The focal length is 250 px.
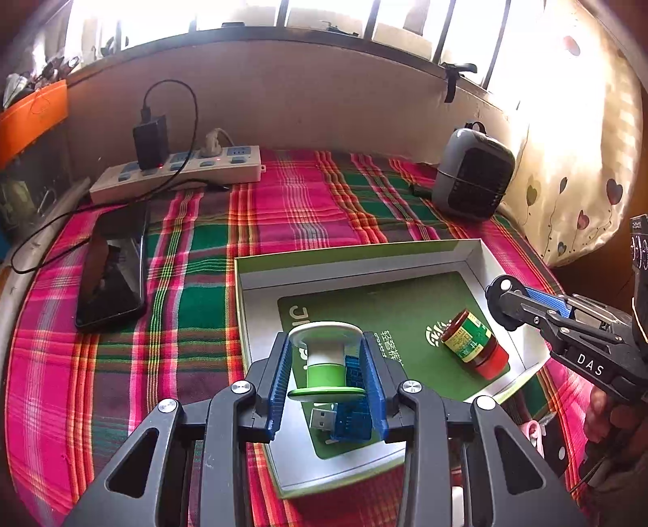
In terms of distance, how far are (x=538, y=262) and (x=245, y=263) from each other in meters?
0.452

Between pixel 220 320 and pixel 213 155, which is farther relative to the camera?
pixel 213 155

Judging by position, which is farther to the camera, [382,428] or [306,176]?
[306,176]

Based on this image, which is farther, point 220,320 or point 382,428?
point 220,320

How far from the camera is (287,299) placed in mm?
186

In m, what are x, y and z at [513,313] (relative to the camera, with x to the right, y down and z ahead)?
(0.146, 0.030, 0.150)

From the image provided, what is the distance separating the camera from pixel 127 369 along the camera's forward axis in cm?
12.5

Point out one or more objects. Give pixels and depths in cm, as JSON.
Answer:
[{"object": "power strip", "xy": [229, 174], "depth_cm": 27.8}, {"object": "phone", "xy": [111, 268], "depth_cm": 16.4}, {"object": "green-and-white spool", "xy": [326, 365], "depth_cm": 9.9}, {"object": "red-lidded jar", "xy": [474, 345], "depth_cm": 15.3}]

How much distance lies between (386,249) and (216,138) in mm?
278

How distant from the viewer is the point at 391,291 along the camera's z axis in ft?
0.684

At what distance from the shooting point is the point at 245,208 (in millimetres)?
258

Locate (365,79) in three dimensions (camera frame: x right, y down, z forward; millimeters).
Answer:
(70, -322, 314)

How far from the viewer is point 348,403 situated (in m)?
0.128

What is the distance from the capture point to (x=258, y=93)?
0.301m

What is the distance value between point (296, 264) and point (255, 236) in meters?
0.071

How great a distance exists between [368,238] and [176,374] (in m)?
0.213

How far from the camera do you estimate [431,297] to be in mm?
211

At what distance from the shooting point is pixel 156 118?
21.7cm
